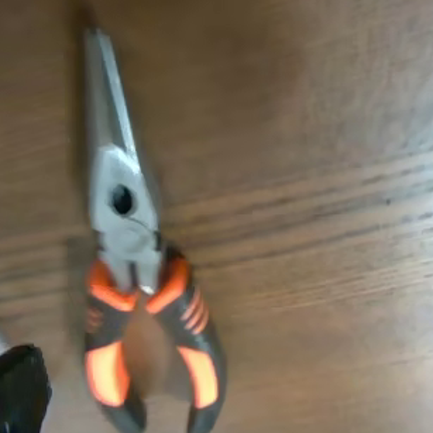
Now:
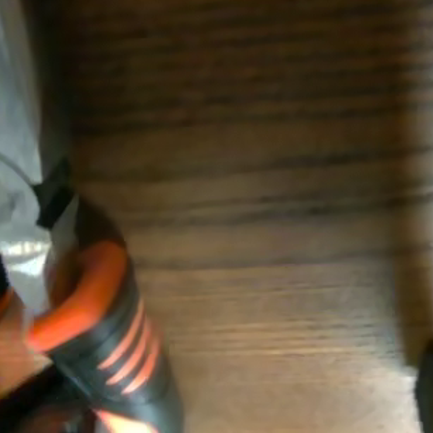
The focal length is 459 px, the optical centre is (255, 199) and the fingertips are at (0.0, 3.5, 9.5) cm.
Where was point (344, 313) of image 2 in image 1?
[308, 281]
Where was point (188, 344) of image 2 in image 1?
[224, 311]
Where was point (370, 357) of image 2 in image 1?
[327, 305]
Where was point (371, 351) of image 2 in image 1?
[327, 302]
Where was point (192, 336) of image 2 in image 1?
[226, 306]
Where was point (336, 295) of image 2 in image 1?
[302, 271]
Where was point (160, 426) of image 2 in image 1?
[212, 355]
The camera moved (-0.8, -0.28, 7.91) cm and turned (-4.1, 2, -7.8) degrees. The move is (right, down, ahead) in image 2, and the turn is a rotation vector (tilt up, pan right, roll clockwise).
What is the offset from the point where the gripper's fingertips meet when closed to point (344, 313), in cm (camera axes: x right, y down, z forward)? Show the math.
Same point in image 1: (308, 281)
Lens distortion: small
Corrected for the turn = (308, 281) rotated by (4.1, -2, 7.8) degrees = (282, 253)
Shift in x = 282 - 344 = -62 px
Pixels from centre = 282 - 255 = 27 px
Depth = (focal length * move right - pixels from centre * move ahead) / shift = (459 * (-0.8) - 27 * 7.91) / (-62) = (-367.2 - 213.57) / (-62) = -580.77 / (-62) = 9.4 cm
Right of the camera = (x - centre x) * depth / focal length = (344 - 255) * 9.4 / 459 = 1.8 cm
Down from the camera = (y - centre y) * depth / focal length = (313 - 199) * 9.4 / 459 = 2.3 cm
Offset = (right, down, depth) - fingertips = (1.8, 2.3, 9.4) - (0.0, 3.5, 9.5) = (1.8, -1.2, -0.1) cm
Between the fingers? maybe
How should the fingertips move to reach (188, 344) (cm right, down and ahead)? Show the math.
Same point in image 1: (224, 311)
Lens distortion: small
Corrected for the turn = (224, 311) rotated by (4.1, -2, 7.8) degrees = (196, 271)
Shift in y = 271 - 344 = -73 px
Pixels from centre = 271 - 199 = 72 px
Depth = (focal length * move down - pixels from centre * move ahead) / shift = (459 * (-0.28) - 72 * 7.91) / (-73) = (-128.52 - 569.52) / (-73) = -698.04 / (-73) = 9.6 cm
Right of the camera = (x - centre x) * depth / focal length = (188 - 255) * 9.6 / 459 = -1.4 cm
Down from the camera = (y - centre y) * depth / focal length = (344 - 199) * 9.6 / 459 = 3.0 cm
Offset = (right, down, depth) - fingertips = (-1.4, 3.0, 9.6) - (0.0, 3.5, 9.5) = (-1.4, -0.5, 0.1) cm
Between the fingers? yes
